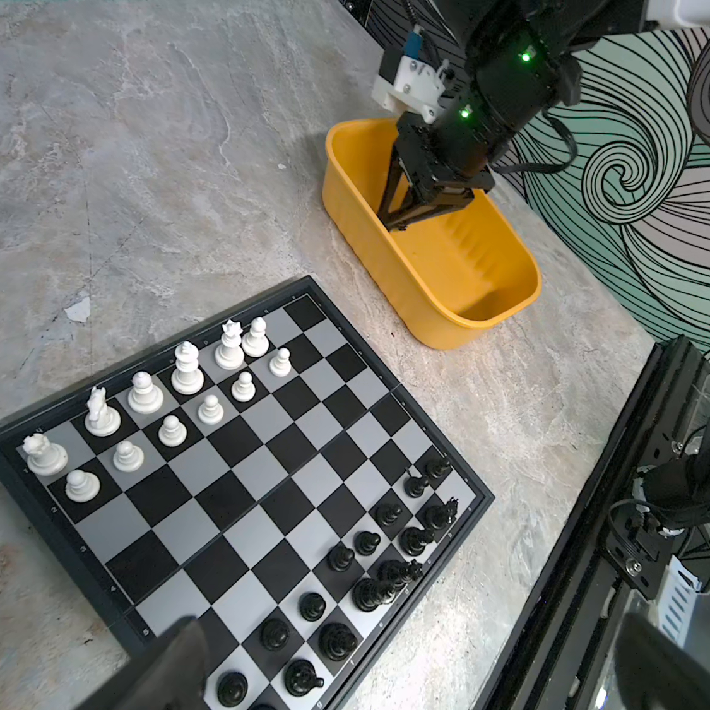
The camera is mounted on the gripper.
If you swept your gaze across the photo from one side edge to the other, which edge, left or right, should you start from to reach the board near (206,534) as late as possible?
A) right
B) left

A

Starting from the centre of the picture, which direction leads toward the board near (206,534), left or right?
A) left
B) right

A

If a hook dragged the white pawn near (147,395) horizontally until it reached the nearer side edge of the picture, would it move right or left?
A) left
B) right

A

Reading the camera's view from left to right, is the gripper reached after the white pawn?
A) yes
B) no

A

